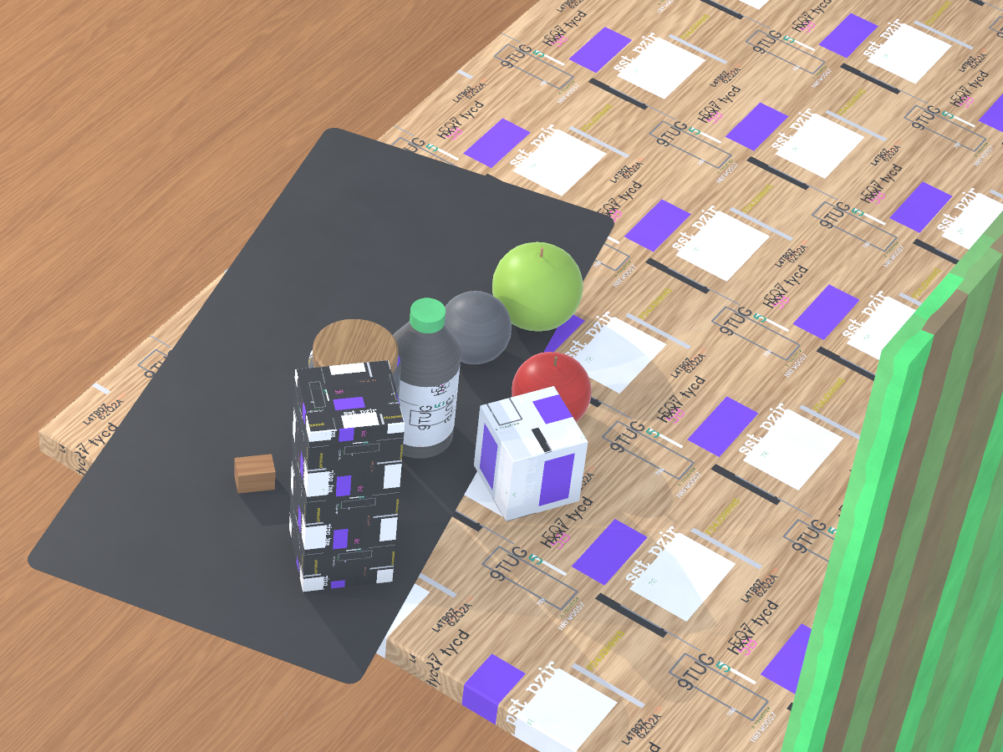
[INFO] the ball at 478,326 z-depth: 250 cm
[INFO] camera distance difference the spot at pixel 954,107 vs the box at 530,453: 49 cm
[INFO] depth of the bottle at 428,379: 239 cm
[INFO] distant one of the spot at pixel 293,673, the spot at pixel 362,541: the spot at pixel 293,673
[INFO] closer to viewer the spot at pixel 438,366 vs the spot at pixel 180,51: the spot at pixel 438,366
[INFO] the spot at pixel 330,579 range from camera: 234 cm
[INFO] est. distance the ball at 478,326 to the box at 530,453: 18 cm
